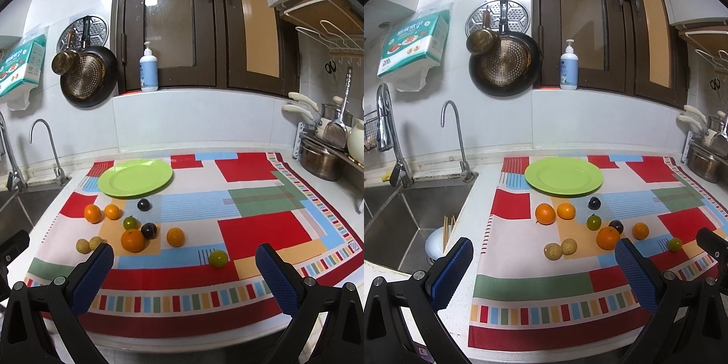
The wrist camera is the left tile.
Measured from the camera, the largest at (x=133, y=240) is 10.1 inches away.
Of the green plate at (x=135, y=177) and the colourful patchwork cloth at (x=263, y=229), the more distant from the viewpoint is the green plate.
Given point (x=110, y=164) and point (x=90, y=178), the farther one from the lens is point (x=110, y=164).
